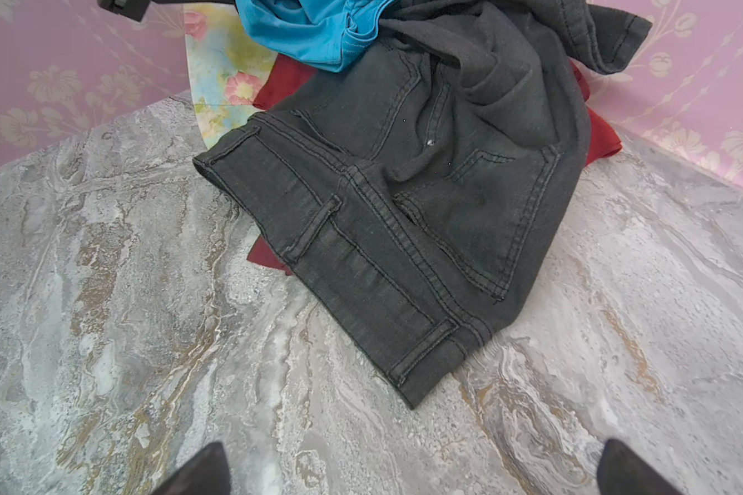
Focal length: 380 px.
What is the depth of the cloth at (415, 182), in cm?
28.4
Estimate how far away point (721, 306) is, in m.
0.302
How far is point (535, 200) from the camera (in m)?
0.270
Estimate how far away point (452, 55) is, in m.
0.300
